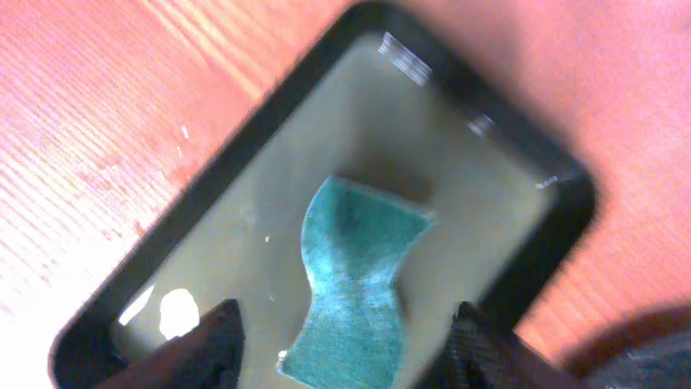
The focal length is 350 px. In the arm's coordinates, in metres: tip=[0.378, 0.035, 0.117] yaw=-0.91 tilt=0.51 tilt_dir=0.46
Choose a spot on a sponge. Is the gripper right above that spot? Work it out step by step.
Sponge: pixel (363, 227)
Where the gripper would land: (325, 263)
Error right in the image ≈ 0.020 m
Error up in the image ≈ 0.020 m
Image right, in the arm's axes = (cos(yaw), sin(yaw)) = (cos(-0.91), sin(-0.91)) = (0.614, -0.790)
Image up, in the arm's axes = (-sin(yaw), cos(yaw)) = (0.790, 0.614)
Move = error right × image right + error up × image up = 0.020 × (0.614, -0.790) + 0.020 × (0.790, 0.614) = (0.028, -0.004) m
Target = tip + move = (0.378, 0.035) + (0.028, -0.004) = (0.406, 0.031) m
Length of the move = √(0.028² + (-0.004)²) = 0.028 m
Lined up (within 0.02 m)? 0.028 ≥ 0.02, so no
